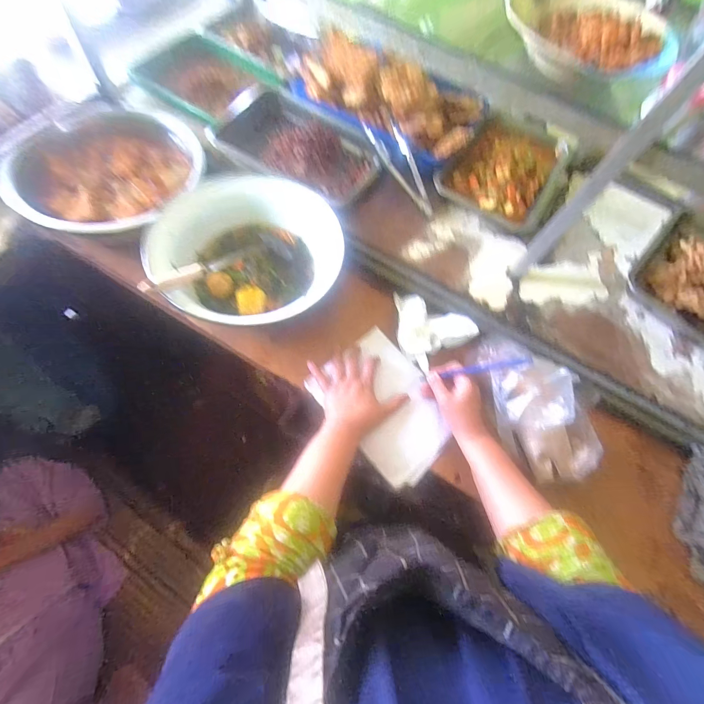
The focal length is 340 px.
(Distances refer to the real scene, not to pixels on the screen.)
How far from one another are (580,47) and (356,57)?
411 mm

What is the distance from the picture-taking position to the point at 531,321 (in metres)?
0.577

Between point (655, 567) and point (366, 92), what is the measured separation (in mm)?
922

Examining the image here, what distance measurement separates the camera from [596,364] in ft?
1.811

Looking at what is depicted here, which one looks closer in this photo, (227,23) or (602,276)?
(602,276)

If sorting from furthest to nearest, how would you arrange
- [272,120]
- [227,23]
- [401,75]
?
[227,23], [272,120], [401,75]

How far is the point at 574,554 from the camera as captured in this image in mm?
359

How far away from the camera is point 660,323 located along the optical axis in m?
0.594

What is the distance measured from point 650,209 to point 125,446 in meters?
1.411

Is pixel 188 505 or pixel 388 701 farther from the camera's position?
pixel 188 505

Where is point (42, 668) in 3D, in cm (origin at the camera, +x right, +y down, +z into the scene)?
(-58.7, 60.0, 64.2)

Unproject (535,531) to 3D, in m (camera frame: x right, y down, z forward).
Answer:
(0.207, 0.202, 0.382)

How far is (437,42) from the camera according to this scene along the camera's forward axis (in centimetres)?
41.7

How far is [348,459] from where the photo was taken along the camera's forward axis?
0.450m

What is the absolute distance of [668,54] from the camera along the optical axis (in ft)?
1.285

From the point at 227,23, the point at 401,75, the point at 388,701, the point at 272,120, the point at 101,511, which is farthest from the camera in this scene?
the point at 101,511

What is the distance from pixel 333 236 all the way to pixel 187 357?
27.86 inches

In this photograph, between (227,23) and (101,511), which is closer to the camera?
(227,23)

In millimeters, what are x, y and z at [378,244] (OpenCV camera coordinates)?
(48, -192, 602)

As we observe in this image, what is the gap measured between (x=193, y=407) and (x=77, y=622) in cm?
55.0

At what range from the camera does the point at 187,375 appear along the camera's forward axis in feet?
3.509

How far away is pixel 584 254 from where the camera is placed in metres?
0.652

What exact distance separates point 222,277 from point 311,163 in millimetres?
273
